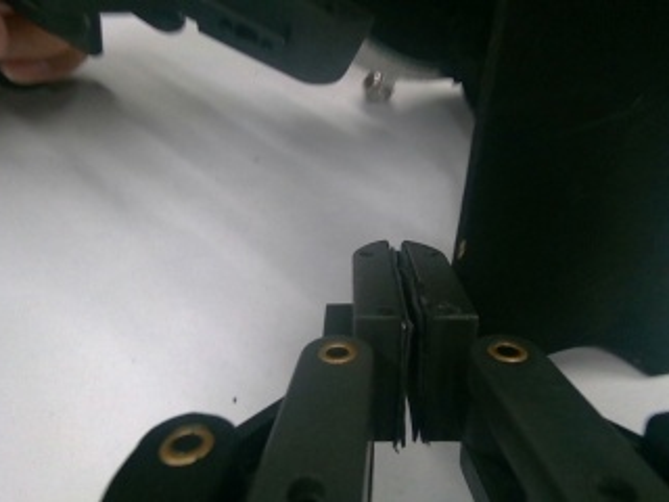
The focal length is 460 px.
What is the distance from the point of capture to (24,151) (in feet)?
0.573

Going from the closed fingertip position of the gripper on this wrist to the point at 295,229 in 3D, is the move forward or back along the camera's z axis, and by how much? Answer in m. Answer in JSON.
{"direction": "forward", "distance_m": 0.033}

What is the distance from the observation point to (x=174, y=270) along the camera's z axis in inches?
5.49

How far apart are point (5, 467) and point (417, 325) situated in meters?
0.105

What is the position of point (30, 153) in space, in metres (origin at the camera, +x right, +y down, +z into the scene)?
(-0.113, -0.036, 0.174)

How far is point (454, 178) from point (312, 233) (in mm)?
52

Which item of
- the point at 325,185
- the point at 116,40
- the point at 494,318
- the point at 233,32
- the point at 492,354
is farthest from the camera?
the point at 116,40

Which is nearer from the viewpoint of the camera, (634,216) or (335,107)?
(634,216)

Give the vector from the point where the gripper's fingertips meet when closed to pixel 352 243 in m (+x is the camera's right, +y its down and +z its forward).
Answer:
(-0.009, -0.009, 0.028)

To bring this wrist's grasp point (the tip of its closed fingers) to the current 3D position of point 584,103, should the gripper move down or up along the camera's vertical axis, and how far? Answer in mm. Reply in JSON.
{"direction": "up", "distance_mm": 41}

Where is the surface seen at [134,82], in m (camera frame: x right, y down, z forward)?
(-0.084, -0.071, 0.195)

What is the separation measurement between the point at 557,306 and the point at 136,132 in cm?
15.8

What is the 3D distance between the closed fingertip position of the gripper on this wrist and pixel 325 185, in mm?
55

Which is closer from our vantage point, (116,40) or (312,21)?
(312,21)

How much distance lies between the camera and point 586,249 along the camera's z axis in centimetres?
10.5

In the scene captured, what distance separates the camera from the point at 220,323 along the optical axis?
128 mm

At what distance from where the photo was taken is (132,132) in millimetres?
177

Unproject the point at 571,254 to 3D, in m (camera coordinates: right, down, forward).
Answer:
(0.051, 0.001, 0.094)

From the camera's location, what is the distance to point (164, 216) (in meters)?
0.152

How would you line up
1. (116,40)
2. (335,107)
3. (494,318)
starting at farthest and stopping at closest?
(116,40)
(335,107)
(494,318)

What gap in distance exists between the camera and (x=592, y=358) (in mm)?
105

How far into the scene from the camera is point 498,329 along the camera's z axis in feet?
0.307

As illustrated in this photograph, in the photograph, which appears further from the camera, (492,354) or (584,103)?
(584,103)

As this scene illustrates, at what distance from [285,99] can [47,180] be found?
0.091 meters

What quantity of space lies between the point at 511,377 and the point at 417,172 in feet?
0.338

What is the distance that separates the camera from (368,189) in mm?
152

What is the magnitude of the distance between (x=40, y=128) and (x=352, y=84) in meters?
0.124
